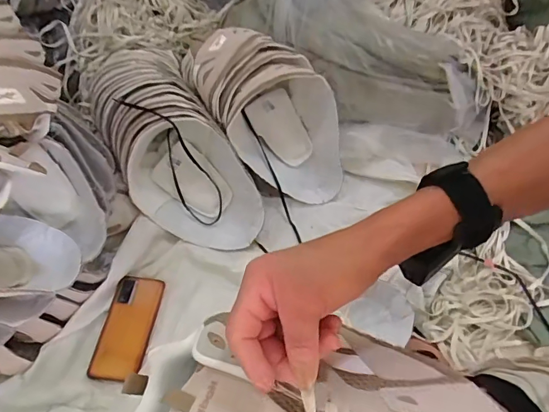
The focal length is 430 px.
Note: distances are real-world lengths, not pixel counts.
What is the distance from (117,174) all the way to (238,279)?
0.927 feet

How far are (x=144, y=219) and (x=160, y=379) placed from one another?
45.6 cm

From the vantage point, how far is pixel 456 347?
1.961 feet

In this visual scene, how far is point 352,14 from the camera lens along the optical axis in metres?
0.748

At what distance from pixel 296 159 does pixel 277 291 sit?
0.586 meters

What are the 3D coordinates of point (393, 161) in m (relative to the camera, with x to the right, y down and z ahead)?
(0.235, -0.087, 0.834)

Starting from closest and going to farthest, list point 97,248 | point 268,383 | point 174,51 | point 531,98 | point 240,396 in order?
1. point 268,383
2. point 240,396
3. point 97,248
4. point 531,98
5. point 174,51

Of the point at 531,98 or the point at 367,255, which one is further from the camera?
the point at 531,98

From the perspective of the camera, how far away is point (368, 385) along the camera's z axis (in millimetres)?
270

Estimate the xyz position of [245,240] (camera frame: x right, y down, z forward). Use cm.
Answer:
(-5.1, 6.1, 76.2)

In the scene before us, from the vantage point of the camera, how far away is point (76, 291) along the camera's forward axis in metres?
0.672

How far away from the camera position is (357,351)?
29.9 cm

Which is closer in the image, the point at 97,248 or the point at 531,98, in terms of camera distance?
the point at 97,248

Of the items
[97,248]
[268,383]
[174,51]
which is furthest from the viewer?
[174,51]

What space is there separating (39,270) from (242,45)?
1.595ft

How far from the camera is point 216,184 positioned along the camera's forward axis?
76.4 centimetres

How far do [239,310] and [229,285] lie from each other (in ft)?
1.542

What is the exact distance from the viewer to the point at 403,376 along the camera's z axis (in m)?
0.271

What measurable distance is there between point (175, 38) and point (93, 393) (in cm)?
69.7

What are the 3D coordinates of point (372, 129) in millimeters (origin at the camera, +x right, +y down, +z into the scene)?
(193, -152, 839)

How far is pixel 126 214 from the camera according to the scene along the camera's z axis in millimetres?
744

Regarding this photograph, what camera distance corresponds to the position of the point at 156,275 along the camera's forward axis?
29.05 inches

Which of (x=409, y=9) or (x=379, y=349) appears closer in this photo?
(x=379, y=349)
